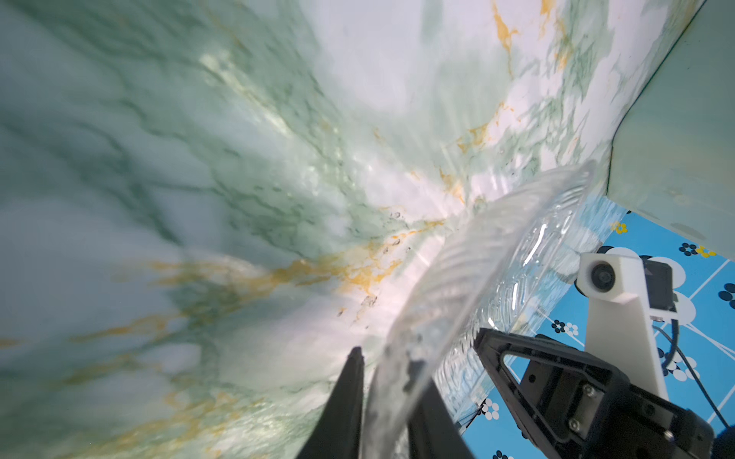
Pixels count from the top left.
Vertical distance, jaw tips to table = 1.0 inches
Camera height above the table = 2.5 inches
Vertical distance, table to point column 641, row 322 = 3.4 inches
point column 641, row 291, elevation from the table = 3.0 inches
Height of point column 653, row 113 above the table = 0.7 inches
